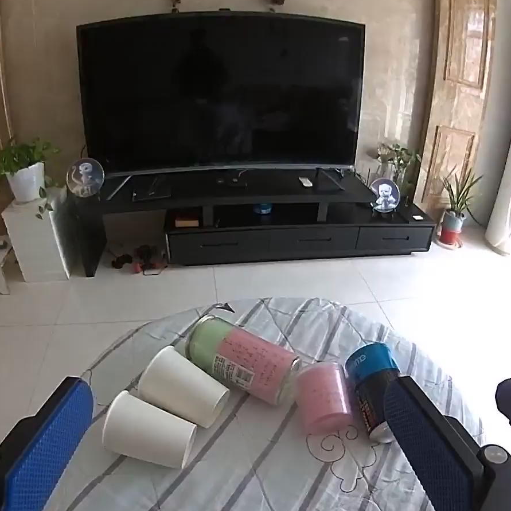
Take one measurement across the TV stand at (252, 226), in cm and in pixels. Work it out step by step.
True size ≈ 50.0 cm
Edge pixels: (248, 170), (255, 261)
Size in the image = √((255 − 248)² + (261 − 170)²) = 91 px
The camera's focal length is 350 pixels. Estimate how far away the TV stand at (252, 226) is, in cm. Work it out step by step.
Depth = focal length × true size / size in the image = 350 × 50.0 / 91 = 192.3 cm
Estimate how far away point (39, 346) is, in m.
1.40
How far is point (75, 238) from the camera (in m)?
1.87
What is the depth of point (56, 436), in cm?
8.4
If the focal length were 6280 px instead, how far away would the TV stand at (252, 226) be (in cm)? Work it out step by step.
Depth = focal length × true size / size in the image = 6280 × 50.0 / 91 = 3450.5 cm
